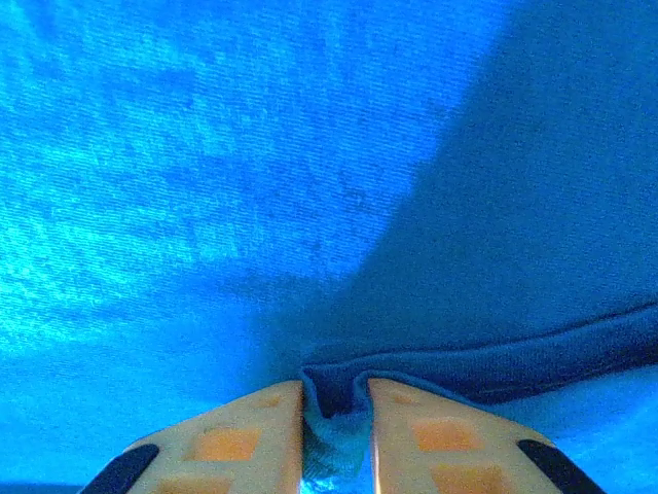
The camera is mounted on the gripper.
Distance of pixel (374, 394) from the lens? 8.1 centimetres
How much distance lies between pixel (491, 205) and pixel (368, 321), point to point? 3.3 centimetres
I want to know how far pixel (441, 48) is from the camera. 6.0 centimetres
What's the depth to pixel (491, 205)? 7.1 centimetres
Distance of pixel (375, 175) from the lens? 6.9 centimetres
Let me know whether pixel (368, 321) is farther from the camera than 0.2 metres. no
